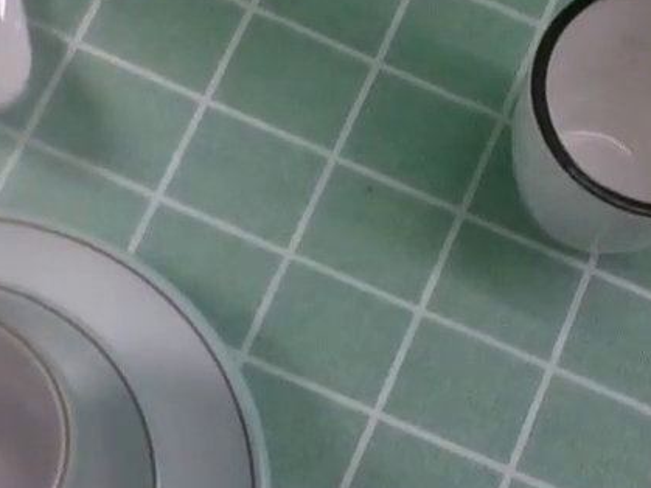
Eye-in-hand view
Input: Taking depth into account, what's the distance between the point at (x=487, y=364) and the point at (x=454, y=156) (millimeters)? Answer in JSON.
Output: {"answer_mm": 75}
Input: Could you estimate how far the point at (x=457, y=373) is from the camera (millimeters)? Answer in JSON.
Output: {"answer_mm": 466}
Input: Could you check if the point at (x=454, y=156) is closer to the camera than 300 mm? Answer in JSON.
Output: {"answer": false}
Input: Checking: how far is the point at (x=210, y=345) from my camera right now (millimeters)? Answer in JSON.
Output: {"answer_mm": 441}
